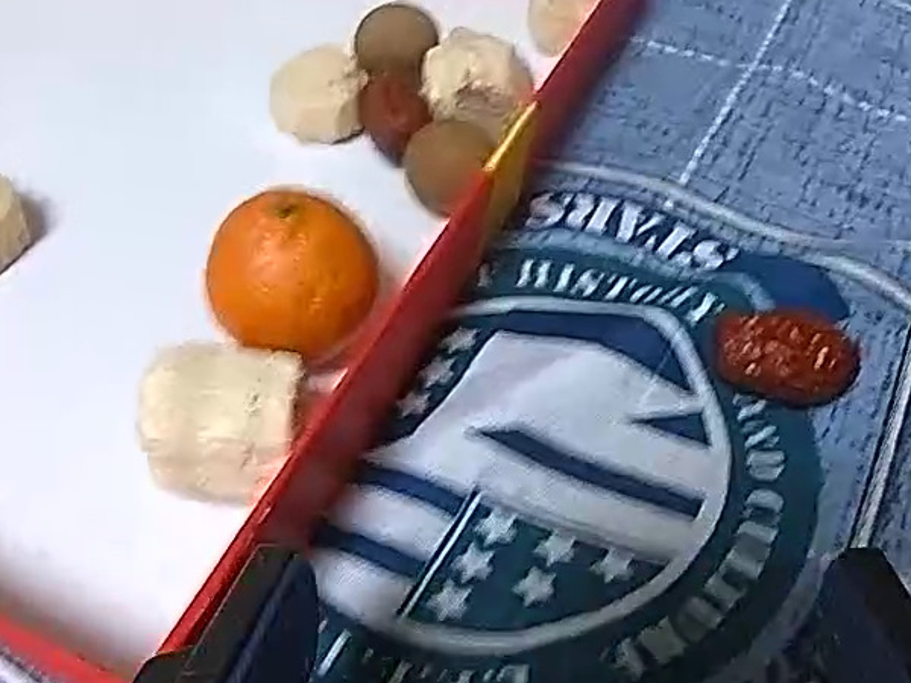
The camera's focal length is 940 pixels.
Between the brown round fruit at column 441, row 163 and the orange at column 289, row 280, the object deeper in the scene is the brown round fruit.
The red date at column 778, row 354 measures 19 mm across.
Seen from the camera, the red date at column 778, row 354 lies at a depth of 182 mm.
